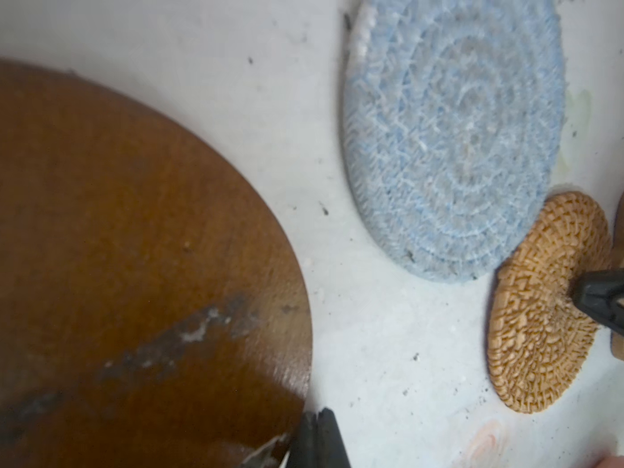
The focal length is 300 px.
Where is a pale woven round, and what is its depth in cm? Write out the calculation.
Position in the image: (541, 332)
Opposite edges: (523, 412), (570, 192)
Size in pixels = sqrt((570 - 523)**2 + (412 - 192)**2) = 225 px
Physical size ~ 10.2 cm
Depth = focal length * physical size / size in pixels = 300 * 10.2 / 225 = 13.6 cm
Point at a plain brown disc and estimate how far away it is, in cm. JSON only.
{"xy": [106, 316], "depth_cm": 5.8}
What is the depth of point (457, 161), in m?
0.10
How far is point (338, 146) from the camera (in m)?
0.09
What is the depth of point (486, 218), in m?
0.11
